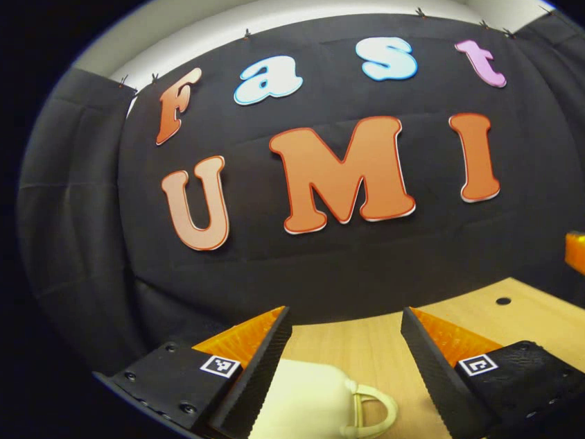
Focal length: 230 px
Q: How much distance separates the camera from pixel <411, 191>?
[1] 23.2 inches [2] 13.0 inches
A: [1]
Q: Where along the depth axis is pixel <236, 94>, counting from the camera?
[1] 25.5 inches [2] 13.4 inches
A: [1]
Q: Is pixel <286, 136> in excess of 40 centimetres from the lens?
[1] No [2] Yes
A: [2]
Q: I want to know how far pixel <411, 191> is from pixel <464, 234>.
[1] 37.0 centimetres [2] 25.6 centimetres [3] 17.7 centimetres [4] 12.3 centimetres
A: [2]
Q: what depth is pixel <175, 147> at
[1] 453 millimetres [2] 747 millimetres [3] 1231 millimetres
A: [2]
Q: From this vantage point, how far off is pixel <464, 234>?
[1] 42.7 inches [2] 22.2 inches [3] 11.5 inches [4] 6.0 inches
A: [2]
